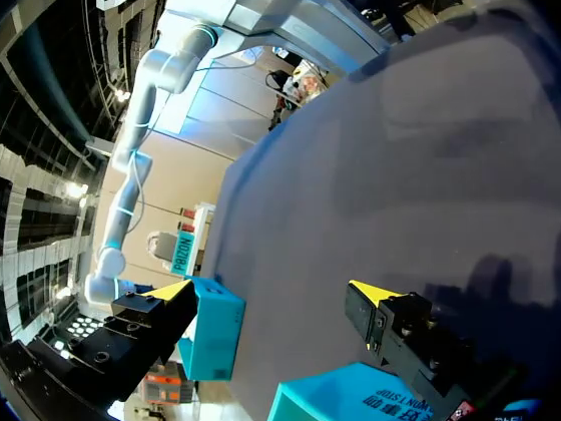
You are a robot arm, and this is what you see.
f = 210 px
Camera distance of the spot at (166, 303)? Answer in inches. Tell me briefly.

Roughly 2.9 in from the viewpoint.

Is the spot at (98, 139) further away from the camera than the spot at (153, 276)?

yes

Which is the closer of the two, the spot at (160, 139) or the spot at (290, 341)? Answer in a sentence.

The spot at (290, 341) sits closer.

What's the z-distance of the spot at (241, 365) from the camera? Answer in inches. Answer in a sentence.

The spot at (241, 365) sits about 19.5 in away.

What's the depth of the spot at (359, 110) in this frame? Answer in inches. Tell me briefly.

Maybe 16.2 in.

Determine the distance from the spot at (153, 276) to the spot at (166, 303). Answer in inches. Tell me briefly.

About 107.2 in.

